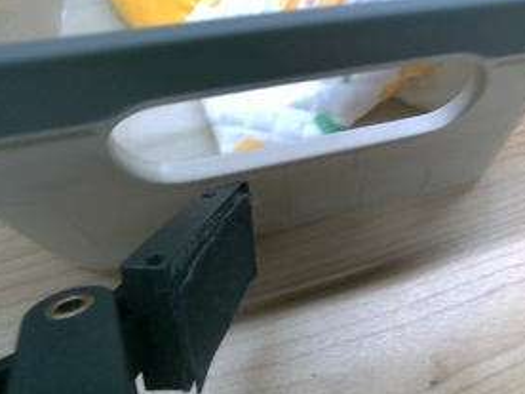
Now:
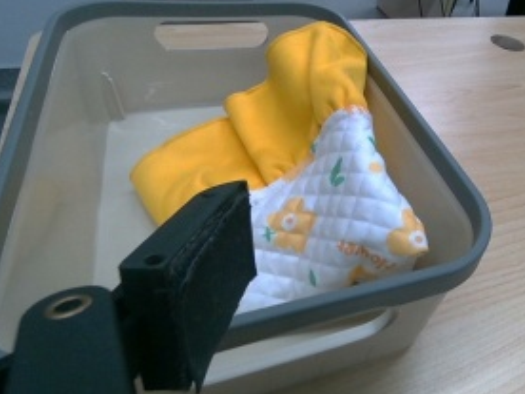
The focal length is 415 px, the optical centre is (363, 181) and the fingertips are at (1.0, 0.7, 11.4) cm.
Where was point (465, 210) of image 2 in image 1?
out of view
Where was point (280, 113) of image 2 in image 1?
out of view
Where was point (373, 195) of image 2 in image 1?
out of view
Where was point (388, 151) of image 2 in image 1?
out of view
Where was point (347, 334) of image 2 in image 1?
[402, 124]
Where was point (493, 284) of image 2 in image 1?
out of view
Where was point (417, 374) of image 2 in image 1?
[488, 213]
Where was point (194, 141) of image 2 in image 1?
out of view
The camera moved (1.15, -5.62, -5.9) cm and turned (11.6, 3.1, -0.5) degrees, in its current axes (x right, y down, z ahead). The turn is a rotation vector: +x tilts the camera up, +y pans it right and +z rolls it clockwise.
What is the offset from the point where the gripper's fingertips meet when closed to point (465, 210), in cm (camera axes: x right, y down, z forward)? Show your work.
In image 1: out of view, so can't triangulate
Depth ~ 19.6 cm
Right of the camera = (x - centre x) * depth / focal length = (465 - 363) * 19.6 / 415 = 4.8 cm
Down from the camera = (y - centre y) * depth / focal length = (210 - 181) * 19.6 / 415 = 1.4 cm
From the fingertips = (right, down, depth) - fingertips = (4.8, 1.4, 19.6) - (1.0, 0.7, 11.4) = (3.8, 0.7, 8.2) cm
Is that point where the fingertips would close? no
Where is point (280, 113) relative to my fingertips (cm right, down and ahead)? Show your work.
In image 1: out of view, so can't triangulate
Depth ~ 26.3 cm
Right of the camera = (x - centre x) * depth / focal length = (280 - 363) * 26.3 / 415 = -5.3 cm
Down from the camera = (y - centre y) * depth / focal length = (113 - 181) * 26.3 / 415 = -4.3 cm
From the fingertips = (right, down, depth) - fingertips = (-5.3, -4.3, 26.3) - (1.0, 0.7, 11.4) = (-6.3, -5.0, 14.9) cm
Is that point where the fingertips would close? no
